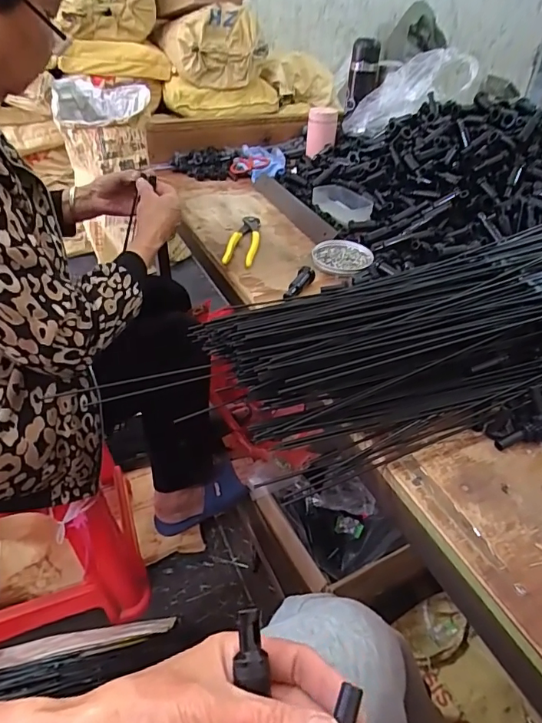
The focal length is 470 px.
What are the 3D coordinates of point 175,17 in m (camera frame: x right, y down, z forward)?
(-0.386, -1.389, 1.904)

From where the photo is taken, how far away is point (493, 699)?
0.874 metres

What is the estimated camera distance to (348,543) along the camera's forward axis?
0.935 meters

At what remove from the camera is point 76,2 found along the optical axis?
1701 millimetres

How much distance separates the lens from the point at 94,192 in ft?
2.654

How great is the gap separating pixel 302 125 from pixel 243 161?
202 millimetres

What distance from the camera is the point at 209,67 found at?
183.3 cm

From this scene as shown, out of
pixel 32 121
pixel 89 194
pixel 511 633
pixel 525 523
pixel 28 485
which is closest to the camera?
pixel 511 633

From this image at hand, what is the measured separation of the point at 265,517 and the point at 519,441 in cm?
65.1

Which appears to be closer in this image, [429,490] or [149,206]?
[429,490]

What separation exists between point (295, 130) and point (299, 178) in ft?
0.829

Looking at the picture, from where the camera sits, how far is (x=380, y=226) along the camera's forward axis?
2.524ft

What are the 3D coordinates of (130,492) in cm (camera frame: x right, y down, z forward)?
(-36.4, 34.0, 122.7)

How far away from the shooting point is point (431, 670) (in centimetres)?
91.6

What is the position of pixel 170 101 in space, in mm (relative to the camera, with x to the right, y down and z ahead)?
(-430, -1107, 2010)

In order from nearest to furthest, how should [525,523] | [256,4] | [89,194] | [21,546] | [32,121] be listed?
[525,523]
[89,194]
[21,546]
[32,121]
[256,4]

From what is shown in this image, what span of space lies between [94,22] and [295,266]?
5.779 ft

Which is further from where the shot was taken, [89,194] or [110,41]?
[110,41]

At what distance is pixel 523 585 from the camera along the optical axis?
1.104 ft

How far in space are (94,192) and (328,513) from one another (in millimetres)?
759

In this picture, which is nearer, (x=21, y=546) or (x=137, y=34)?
(x=21, y=546)

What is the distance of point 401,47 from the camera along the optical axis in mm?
2317

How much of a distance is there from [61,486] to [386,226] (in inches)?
25.98
